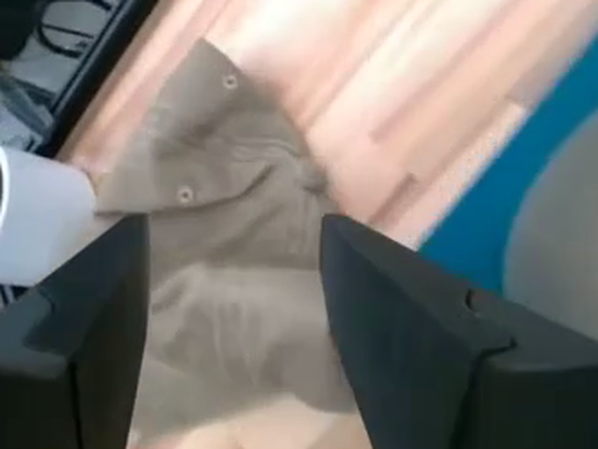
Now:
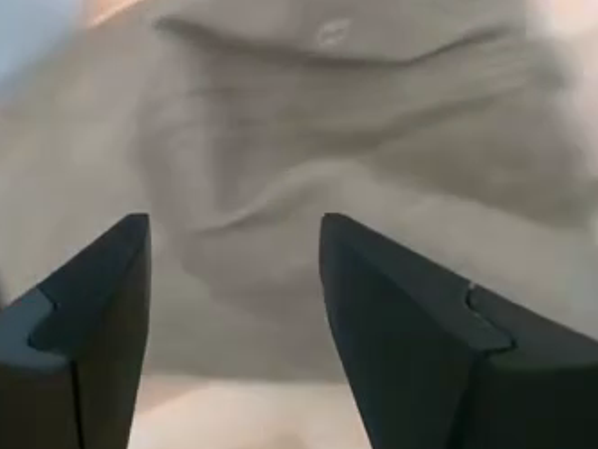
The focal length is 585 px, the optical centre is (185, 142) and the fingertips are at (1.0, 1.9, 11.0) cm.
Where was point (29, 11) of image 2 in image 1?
[56, 219]
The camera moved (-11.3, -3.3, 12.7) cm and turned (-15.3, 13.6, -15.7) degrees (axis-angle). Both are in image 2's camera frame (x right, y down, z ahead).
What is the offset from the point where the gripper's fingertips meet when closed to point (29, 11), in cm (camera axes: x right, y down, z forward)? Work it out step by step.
Match in image 1: (56, 219)
Lens distortion: small
Corrected for the turn = (56, 219) rotated by (15.3, -13.6, 15.7) degrees = (-97, 1)
Disparity in x = -97 − 29 = -126 px
Pixels from centre = -97 − 185 = -282 px
Depth = (focal length × move right − pixels from centre × move ahead) / disparity = (585 × (-11.3) − (-282) × 12.7) / (-126) = (-6610.5 − (-3581.4)) / (-126) = -3029.1 / (-126) = 24.0 cm
Right of the camera = (x − centre x) × depth / focal length = (29 − 185) × 24.0 / 585 = -6.4 cm
Down from the camera = (y − centre y) × depth / focal length = (11 − 142) × 24.0 / 585 = -5.4 cm
Offset = (right, down, depth) − fingertips = (-6.4, -5.4, 24.0) − (1.0, 1.9, 11.0) = (-7.4, -7.3, 13.0) cm
Between the fingers? no
